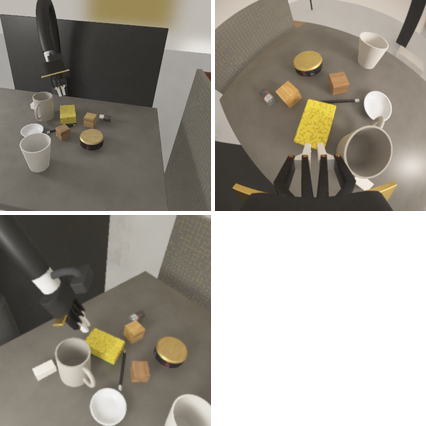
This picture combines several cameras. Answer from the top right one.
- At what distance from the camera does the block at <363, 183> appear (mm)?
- The block at <363, 183> has a depth from the camera of 161 mm.
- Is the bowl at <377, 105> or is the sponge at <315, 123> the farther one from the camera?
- As for the bowl at <377, 105> and the sponge at <315, 123>, the farther away is the bowl.
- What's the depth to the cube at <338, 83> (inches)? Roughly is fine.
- Seen from the camera, the cube at <338, 83> lies at a depth of 9 in.
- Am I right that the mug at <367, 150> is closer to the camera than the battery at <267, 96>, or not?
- Yes.
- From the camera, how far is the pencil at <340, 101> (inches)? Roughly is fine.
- The distance from the camera to the pencil at <340, 101> is 10 in.
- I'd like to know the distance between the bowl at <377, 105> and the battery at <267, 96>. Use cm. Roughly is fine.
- The distance from the bowl at <377, 105> to the battery at <267, 96> is 29 cm.
